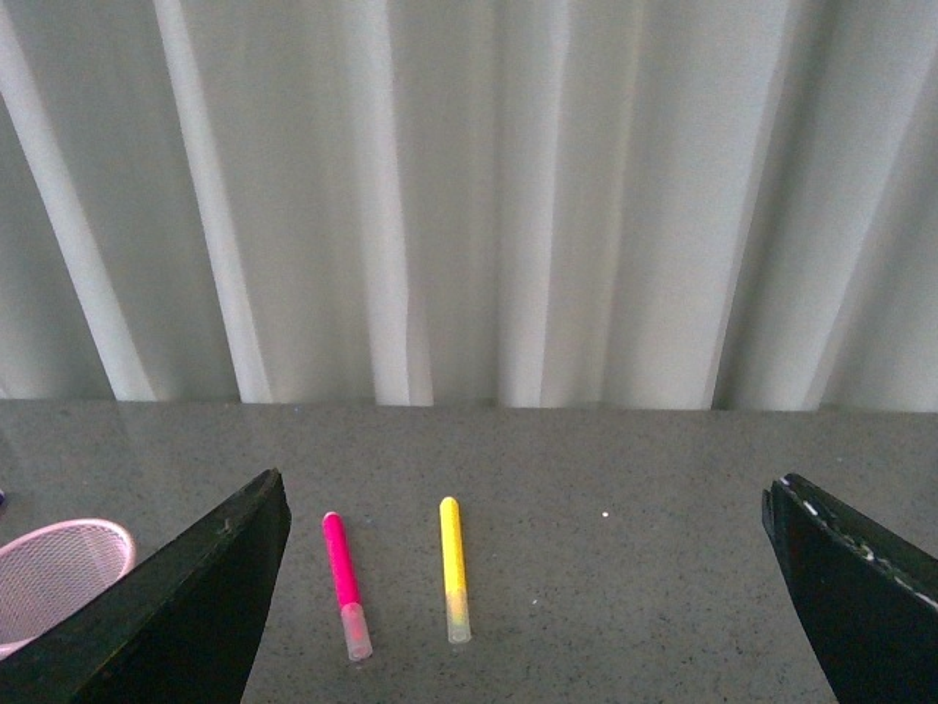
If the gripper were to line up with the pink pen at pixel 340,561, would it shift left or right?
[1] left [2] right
[1]
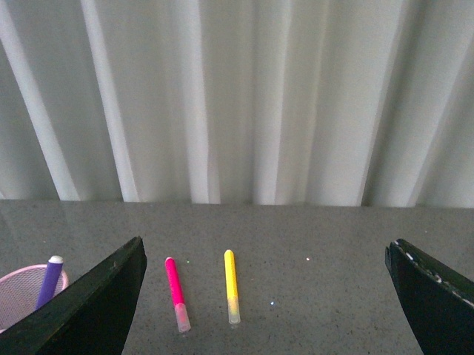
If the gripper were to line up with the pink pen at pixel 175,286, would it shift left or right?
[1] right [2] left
[2]
